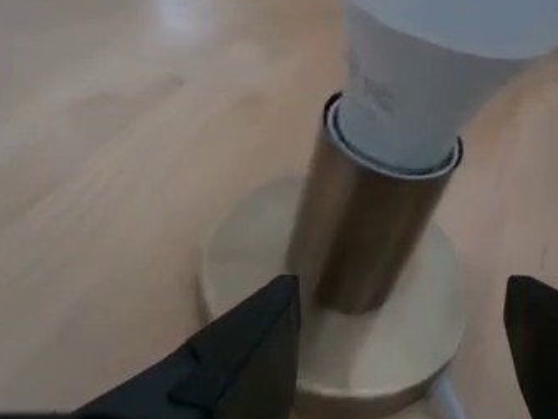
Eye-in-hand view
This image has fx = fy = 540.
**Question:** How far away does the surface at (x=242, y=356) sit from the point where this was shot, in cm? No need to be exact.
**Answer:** approx. 7 centimeters

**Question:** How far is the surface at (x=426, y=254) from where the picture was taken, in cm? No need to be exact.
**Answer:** approx. 20 centimeters

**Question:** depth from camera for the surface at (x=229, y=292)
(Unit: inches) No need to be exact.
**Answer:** approx. 7 inches

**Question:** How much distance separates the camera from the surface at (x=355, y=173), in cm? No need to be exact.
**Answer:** approx. 14 centimeters

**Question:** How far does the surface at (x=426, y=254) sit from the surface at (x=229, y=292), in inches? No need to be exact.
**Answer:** approx. 3 inches

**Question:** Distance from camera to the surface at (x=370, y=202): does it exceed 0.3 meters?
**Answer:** no

